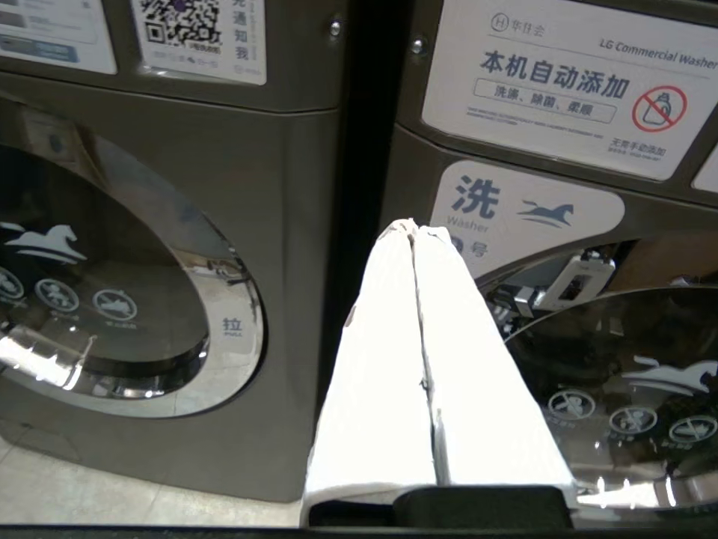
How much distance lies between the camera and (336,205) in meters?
0.51

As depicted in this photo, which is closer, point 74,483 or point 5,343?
point 5,343

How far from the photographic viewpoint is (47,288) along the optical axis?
0.64 metres

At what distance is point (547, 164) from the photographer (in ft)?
1.25

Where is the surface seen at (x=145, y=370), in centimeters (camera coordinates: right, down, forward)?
(-32.9, 15.4, 74.7)

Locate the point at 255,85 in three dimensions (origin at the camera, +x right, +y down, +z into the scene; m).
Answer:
(-0.085, -0.149, 0.397)

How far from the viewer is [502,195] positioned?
0.41 m

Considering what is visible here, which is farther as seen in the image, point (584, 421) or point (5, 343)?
point (5, 343)

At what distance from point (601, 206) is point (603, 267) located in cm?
7.3

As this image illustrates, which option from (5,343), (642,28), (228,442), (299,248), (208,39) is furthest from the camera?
(228,442)

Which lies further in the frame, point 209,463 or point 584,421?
point 209,463

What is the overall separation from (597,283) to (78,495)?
110.2 centimetres

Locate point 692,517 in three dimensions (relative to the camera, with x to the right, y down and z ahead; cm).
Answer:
(51.0, 38.0, 72.6)

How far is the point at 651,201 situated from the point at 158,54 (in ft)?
1.35

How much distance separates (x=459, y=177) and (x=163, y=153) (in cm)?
27.2

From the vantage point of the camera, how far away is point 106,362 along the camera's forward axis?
75.3 cm

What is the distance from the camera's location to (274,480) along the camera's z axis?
95.2 centimetres

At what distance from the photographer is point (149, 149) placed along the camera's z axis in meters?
0.45

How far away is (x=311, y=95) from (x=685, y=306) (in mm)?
407

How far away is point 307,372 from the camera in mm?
696

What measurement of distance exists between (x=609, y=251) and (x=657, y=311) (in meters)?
0.11

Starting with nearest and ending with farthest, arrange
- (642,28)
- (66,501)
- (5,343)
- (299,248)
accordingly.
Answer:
(642,28) → (299,248) → (5,343) → (66,501)

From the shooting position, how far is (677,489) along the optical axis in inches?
26.97
